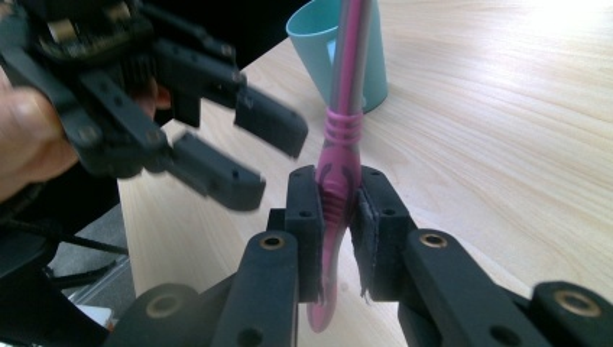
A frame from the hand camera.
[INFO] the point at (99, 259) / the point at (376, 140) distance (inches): 60.1
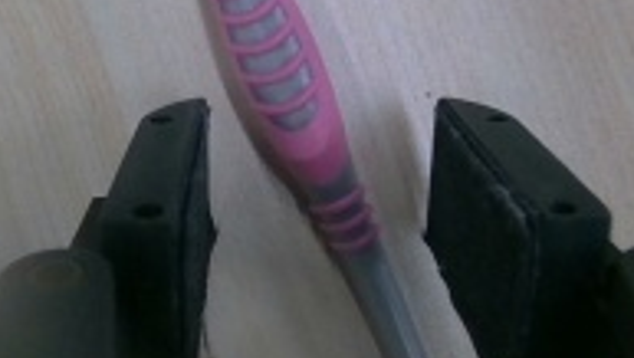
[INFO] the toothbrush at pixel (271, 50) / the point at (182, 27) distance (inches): 0.6
